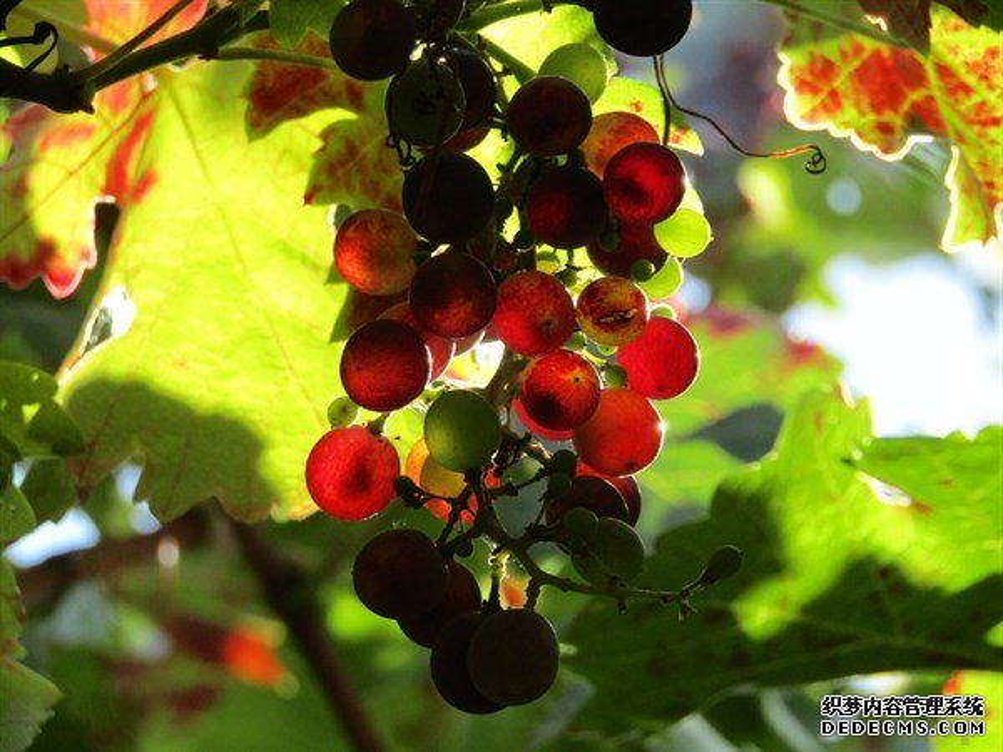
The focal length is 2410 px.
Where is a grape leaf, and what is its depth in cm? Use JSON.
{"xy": [213, 315], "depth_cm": 47.9}
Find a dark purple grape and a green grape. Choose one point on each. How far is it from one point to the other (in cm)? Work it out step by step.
Dark purple grape: pixel (458, 665), depth ≈ 36.7 cm
Green grape: pixel (462, 430), depth ≈ 36.9 cm
Difference across the image ≈ 3.6 cm
Depth difference = 36.9 - 36.7 = 0.2 cm
Total distance = sqrt(difference across the image^2 + depth difference^2) = sqrt(3.6^2 + 0.2^2) = 3.6 cm
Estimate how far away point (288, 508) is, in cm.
47.4
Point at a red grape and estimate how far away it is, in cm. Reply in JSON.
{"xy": [351, 473], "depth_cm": 39.2}
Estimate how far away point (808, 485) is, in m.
0.507
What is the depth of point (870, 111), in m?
0.465
